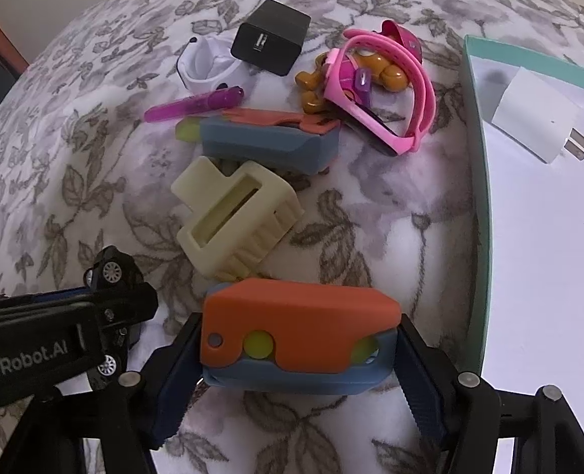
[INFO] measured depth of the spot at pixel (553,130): 11 centimeters
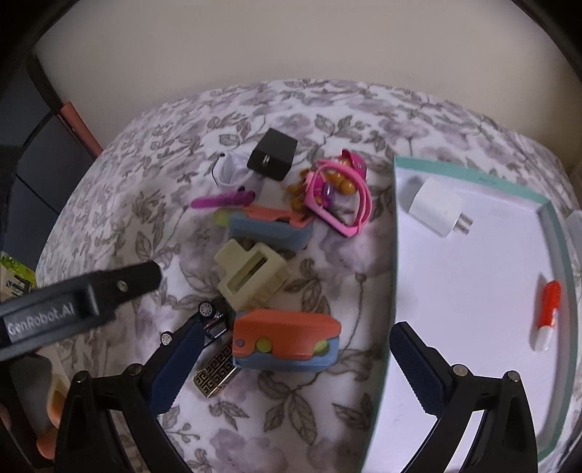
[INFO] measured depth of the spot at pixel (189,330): 9 centimeters
